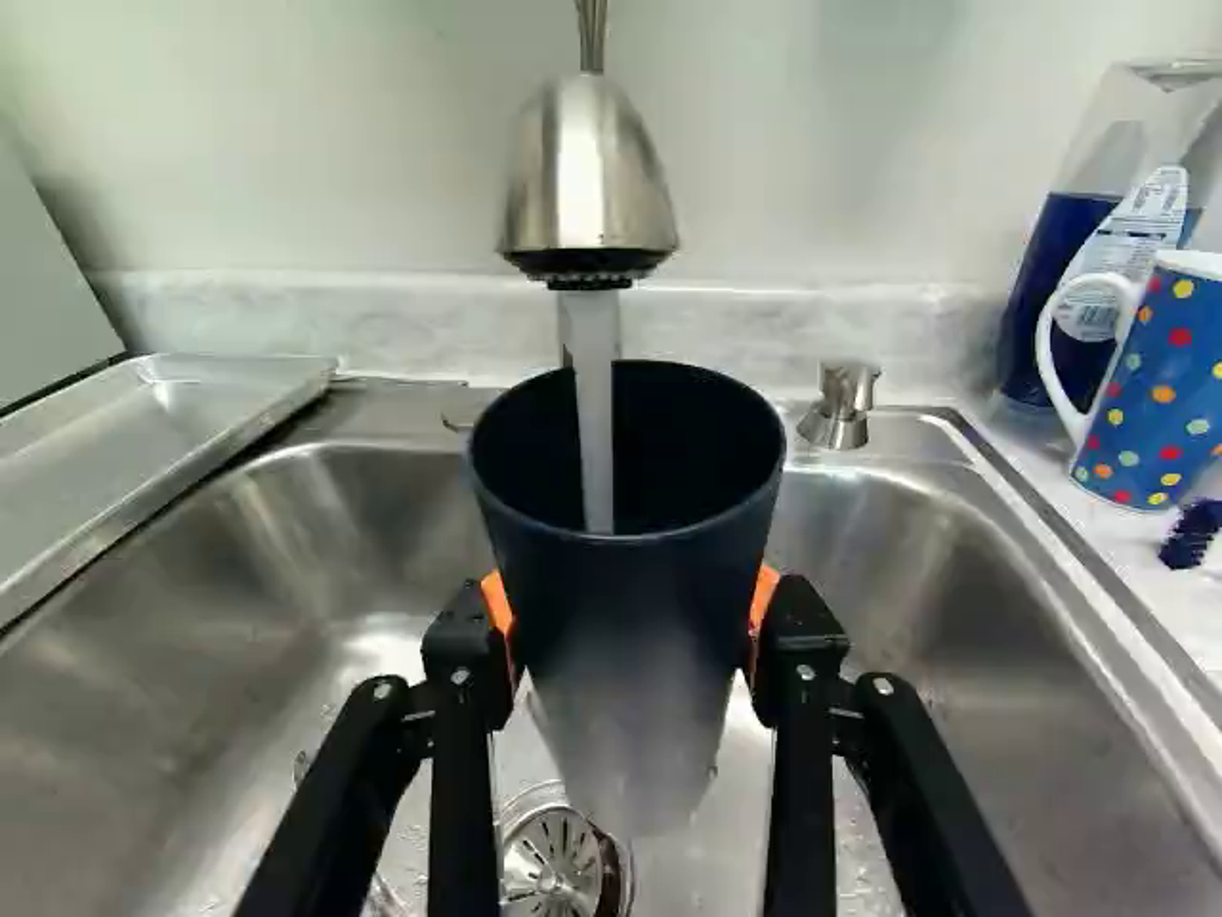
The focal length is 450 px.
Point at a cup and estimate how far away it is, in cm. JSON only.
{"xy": [1148, 434], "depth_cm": 26.0}
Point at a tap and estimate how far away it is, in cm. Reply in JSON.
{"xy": [833, 425], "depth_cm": 34.6}
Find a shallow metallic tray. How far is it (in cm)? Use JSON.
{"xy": [104, 449], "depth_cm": 34.8}
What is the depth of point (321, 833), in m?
0.086
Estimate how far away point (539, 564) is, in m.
0.087
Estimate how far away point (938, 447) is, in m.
0.344
